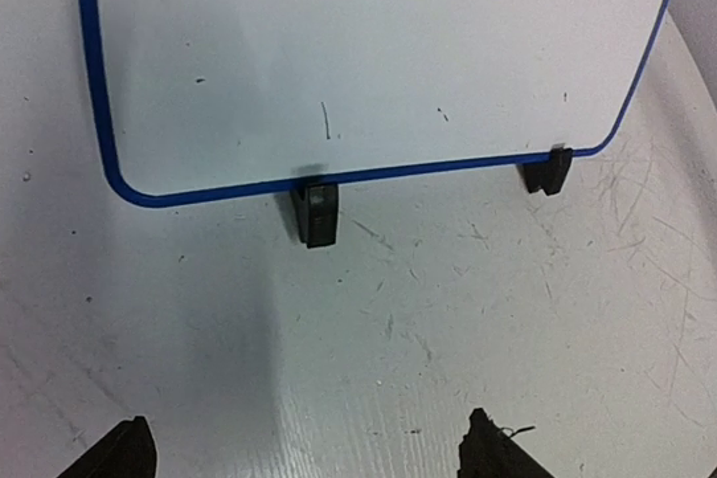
I'm aiming for the whiteboard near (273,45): left or right from here? left
How far in front of the end effector tip, along its axis, is the whiteboard? ~9.6 cm
